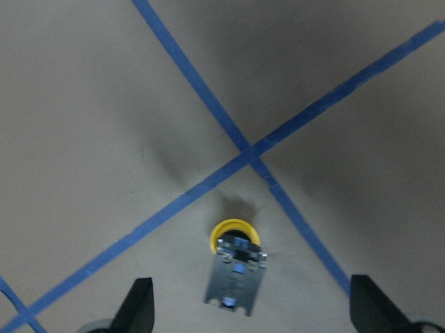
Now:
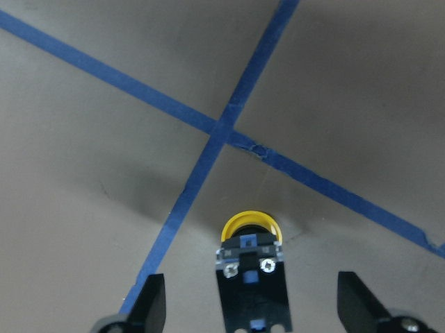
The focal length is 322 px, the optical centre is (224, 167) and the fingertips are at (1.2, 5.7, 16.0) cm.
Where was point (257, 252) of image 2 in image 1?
[248, 254]
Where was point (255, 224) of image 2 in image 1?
[244, 232]
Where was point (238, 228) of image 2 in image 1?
[231, 230]
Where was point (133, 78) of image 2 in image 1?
[205, 85]
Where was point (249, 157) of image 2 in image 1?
[261, 182]
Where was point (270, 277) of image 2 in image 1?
[252, 274]
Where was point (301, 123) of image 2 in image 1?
[310, 176]
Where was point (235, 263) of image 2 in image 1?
[231, 254]
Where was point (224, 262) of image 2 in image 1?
[223, 250]
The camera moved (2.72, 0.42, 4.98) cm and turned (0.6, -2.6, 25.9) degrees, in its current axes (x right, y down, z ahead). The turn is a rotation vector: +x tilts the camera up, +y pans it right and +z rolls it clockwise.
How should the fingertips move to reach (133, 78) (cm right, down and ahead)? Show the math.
In image 1: (205, 85)
Lens distortion: small
Without the rotation = (205, 85) rotated by (-0.6, 2.6, -25.9) degrees = (186, 102)
Parallax in x = 186 - 133 = 53 px
Pixels from centre = 186 - 224 = -38 px
Depth = (focal length × move right - pixels from centre × move ahead) / parallax = (322 × 2.72 - (-38) × 4.98) / 53 = (875.84 - (-189.24)) / 53 = 1065.08 / 53 = 20.1 cm
Right of the camera = (x - centre x) × depth / focal length = (133 - 224) × 20.1 / 322 = -5.7 cm
Down from the camera = (y - centre y) × depth / focal length = (78 - 167) × 20.1 / 322 = -5.6 cm
From the fingertips = (right, down, depth) - fingertips = (-5.7, -5.6, 20.1) - (1.2, 5.7, 16.0) = (-6.9, -11.3, 4.1) cm
Between the fingers? no
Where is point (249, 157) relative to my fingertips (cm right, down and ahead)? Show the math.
In image 1: (261, 182)
Lens distortion: small
Without the rotation = (261, 182) rotated by (-0.6, 2.6, -25.9) degrees = (279, 164)
Parallax in x = 279 - 249 = 30 px
Pixels from centre = 279 - 224 = 55 px
Depth = (focal length × move right - pixels from centre × move ahead) / parallax = (322 × 2.72 - 55 × 4.98) / 30 = (875.84 - 273.9) / 30 = 601.94 / 30 = 20.1 cm
Right of the camera = (x - centre x) × depth / focal length = (249 - 224) × 20.1 / 322 = 1.6 cm
Down from the camera = (y - centre y) × depth / focal length = (157 - 167) × 20.1 / 322 = -0.6 cm
From the fingertips = (right, down, depth) - fingertips = (1.6, -0.6, 20.1) - (1.2, 5.7, 16.0) = (0.4, -6.3, 4.1) cm
Between the fingers? no
